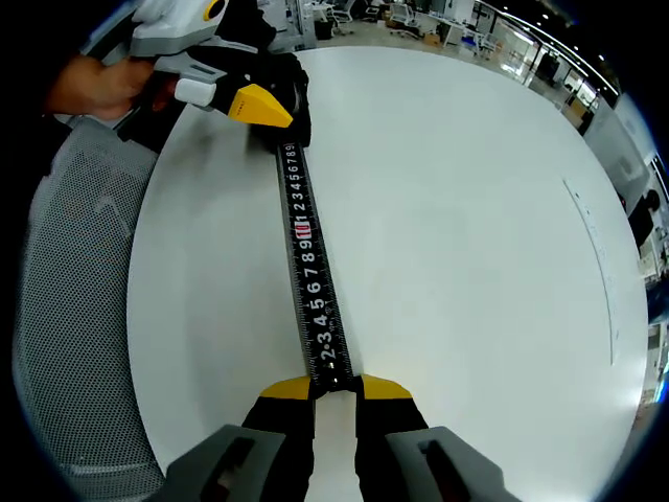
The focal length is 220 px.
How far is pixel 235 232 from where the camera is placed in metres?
0.156

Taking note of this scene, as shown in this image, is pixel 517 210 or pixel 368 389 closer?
pixel 368 389

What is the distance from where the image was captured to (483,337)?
12.7 centimetres

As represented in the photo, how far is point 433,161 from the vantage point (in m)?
0.170

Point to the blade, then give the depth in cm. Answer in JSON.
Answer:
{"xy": [310, 282], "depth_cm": 12.3}

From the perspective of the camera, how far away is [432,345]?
128mm

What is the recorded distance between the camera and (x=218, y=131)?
197mm

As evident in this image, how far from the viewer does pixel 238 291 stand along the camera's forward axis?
143 millimetres

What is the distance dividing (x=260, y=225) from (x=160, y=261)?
10.6 centimetres

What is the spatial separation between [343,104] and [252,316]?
0.757ft

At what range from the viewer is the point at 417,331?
5.17 inches

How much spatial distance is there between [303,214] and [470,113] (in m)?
0.263

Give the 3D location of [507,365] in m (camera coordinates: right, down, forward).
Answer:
(0.129, 0.075, 0.118)

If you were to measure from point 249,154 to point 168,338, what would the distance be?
0.589 ft

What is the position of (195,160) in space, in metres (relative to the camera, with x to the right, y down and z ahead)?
(-0.155, -0.116, 0.186)

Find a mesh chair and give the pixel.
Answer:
(78, 314)

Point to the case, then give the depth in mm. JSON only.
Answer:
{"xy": [274, 89], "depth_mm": 133}

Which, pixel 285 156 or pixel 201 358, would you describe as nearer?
pixel 201 358

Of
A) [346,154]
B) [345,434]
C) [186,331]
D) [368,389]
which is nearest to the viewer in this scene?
[368,389]

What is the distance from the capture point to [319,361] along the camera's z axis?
10.8 centimetres
